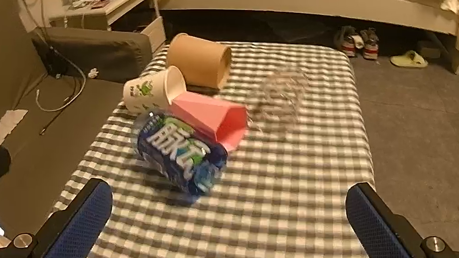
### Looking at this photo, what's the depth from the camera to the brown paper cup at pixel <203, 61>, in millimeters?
431

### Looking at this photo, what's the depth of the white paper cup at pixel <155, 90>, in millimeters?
383

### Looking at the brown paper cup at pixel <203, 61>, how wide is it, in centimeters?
10.4

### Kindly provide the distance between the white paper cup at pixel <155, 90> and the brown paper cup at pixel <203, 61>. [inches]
3.6

